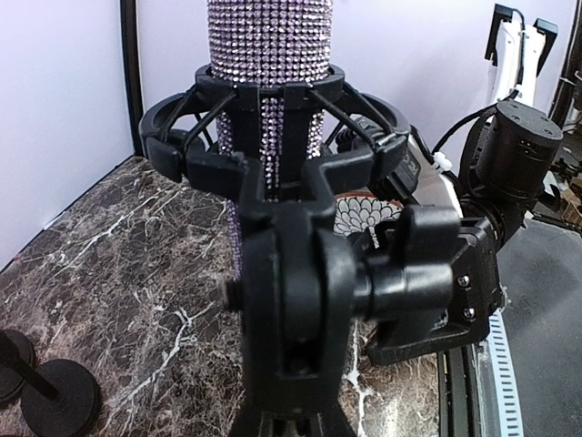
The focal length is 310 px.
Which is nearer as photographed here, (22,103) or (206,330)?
(206,330)

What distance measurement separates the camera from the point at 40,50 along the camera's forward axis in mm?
398

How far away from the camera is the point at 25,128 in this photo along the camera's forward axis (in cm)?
42.1

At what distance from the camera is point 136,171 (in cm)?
67.8

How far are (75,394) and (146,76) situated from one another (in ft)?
2.358

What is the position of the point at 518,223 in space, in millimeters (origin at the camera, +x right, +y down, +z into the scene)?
(197, 3, 210)

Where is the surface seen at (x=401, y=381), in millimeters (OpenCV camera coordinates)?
(143, 195, 325)

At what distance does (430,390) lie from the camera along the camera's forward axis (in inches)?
12.32

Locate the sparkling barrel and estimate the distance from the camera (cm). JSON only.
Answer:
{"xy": [268, 55], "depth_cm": 8.3}

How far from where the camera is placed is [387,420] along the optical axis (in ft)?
0.936

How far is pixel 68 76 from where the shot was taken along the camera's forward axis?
0.492 meters

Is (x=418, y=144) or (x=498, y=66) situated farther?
(x=498, y=66)

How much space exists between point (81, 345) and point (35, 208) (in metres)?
0.340

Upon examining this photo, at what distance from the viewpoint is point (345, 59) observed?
1.882ft

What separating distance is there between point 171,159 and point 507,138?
0.210 meters

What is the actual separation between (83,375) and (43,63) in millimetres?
543

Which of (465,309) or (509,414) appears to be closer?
(465,309)

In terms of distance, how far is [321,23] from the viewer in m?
0.081
